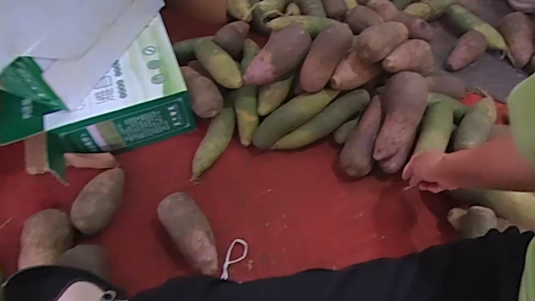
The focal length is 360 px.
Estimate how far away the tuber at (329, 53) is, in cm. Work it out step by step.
Endpoints: (346, 24), (302, 89)
Actual size ≈ 16.3 cm
Apparent size = √((346 - 302)² + (89 - 24)²) = 78 px
Depth = focal length · actual size / apparent size = 360 · 16.3 / 78 = 75.2 cm
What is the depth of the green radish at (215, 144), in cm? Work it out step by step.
Endpoints: (232, 107), (194, 181)
Actual size ≈ 17.8 cm
Apparent size = √((232 - 194)² + (181 - 107)²) = 83 px
Depth = focal length · actual size / apparent size = 360 · 17.8 / 83 = 77.2 cm
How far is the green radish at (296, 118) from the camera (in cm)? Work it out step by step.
Endpoints: (253, 145), (331, 89)
Actual size ≈ 20.5 cm
Apparent size = √((331 - 253)² + (145 - 89)²) = 96 px
Depth = focal length · actual size / apparent size = 360 · 20.5 / 96 = 76.9 cm
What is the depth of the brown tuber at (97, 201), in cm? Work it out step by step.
Endpoints: (122, 168), (79, 230)
Actual size ≈ 14.3 cm
Apparent size = √((122 - 79)² + (230 - 168)²) = 75 px
Depth = focal length · actual size / apparent size = 360 · 14.3 / 75 = 68.6 cm
